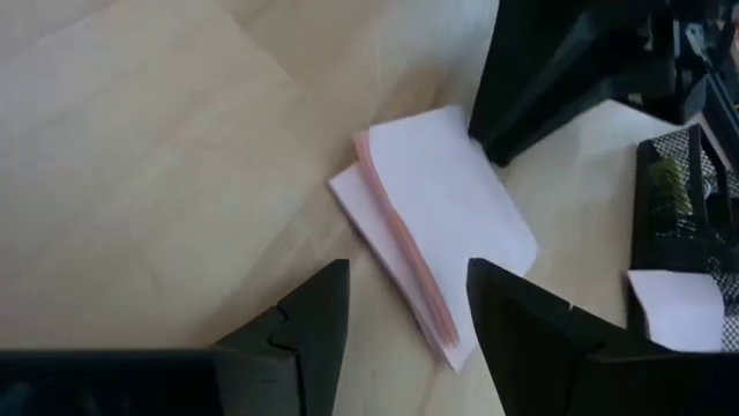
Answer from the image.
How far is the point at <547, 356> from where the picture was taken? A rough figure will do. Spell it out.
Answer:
six centimetres
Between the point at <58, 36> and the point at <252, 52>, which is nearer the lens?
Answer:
the point at <58, 36>
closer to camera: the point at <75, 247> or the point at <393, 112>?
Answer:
the point at <75, 247>
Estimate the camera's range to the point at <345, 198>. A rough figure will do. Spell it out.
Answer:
ten centimetres
